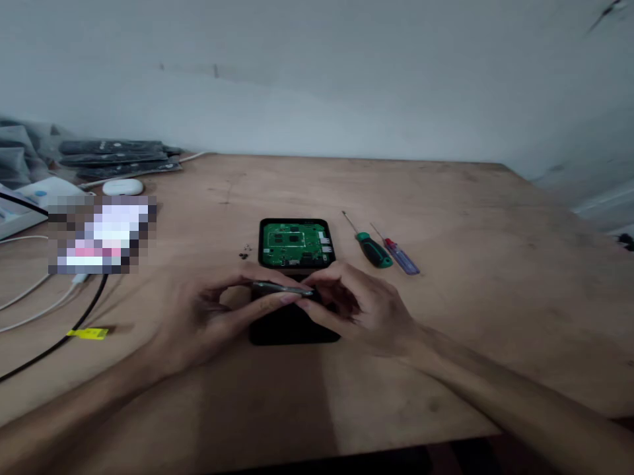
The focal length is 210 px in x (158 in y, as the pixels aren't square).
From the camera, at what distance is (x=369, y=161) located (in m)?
0.540

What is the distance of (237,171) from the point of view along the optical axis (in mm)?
422

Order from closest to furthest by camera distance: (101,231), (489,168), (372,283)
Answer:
1. (372,283)
2. (101,231)
3. (489,168)

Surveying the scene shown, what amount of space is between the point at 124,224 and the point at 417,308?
457 mm

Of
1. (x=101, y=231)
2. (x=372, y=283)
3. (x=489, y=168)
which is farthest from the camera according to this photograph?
(x=489, y=168)

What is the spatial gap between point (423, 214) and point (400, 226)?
0.241 ft

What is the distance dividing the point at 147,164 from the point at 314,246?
37.4 cm

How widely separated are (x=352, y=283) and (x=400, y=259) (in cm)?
17.6

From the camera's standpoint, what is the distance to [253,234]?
324 mm

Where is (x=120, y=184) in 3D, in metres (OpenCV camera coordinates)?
(-0.335, -0.120, 0.314)

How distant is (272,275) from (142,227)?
293 millimetres

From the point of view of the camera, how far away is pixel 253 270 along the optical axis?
0.538 ft

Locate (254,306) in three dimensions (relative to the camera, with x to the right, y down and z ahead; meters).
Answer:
(-0.054, 0.079, 0.173)

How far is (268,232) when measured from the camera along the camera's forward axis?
323mm

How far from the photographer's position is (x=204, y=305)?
0.508 feet

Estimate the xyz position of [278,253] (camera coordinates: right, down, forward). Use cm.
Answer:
(-5.7, 3.2, 30.2)

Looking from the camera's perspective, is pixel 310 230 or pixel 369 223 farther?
pixel 369 223

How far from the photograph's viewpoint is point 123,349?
19.7 centimetres

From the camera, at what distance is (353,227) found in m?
0.374

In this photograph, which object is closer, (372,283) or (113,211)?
(372,283)

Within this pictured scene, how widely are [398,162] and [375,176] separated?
4.68 inches

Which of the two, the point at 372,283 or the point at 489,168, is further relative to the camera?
the point at 489,168

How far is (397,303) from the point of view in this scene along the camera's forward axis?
0.640 ft
